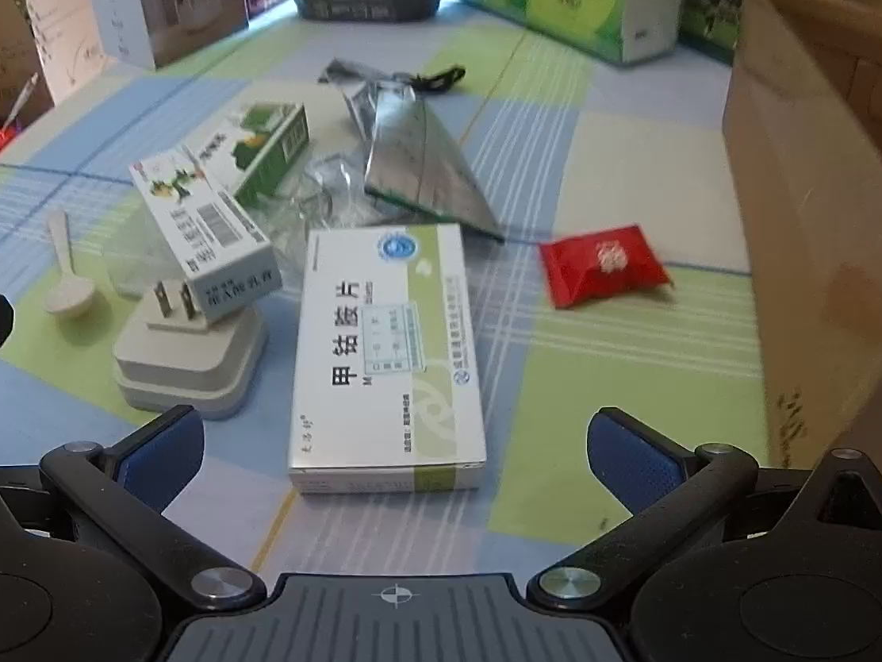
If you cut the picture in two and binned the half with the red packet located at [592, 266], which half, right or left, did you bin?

Right.

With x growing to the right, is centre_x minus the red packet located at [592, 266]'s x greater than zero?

No.

